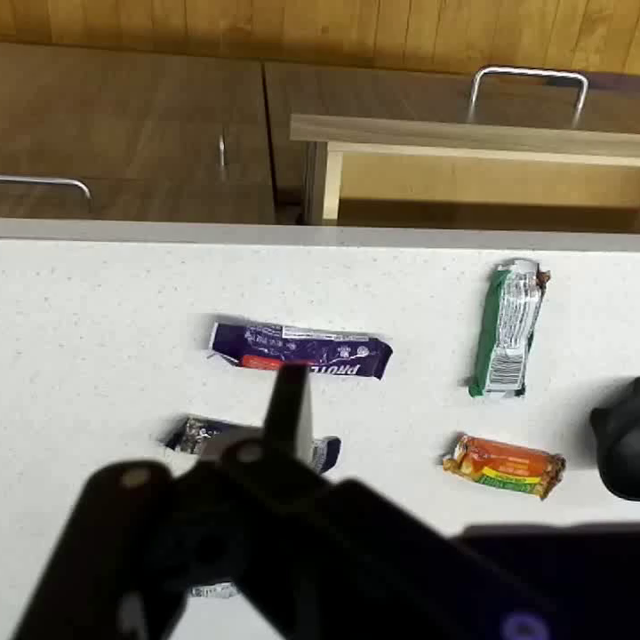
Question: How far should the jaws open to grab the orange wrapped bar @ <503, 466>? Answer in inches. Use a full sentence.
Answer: Width-wise, the orange wrapped bar @ <503, 466> comes in at 1.8 in.

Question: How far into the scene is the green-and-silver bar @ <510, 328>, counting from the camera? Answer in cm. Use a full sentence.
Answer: The camera is separated from the green-and-silver bar @ <510, 328> by 53.5 cm.

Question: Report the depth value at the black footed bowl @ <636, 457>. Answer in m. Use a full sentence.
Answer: The black footed bowl @ <636, 457> has a depth from the camera of 0.604 m.

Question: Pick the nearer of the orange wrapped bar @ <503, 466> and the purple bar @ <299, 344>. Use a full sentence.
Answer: Comparing the orange wrapped bar @ <503, 466> and the purple bar @ <299, 344>, the smaller distance from the camera belongs to the purple bar.

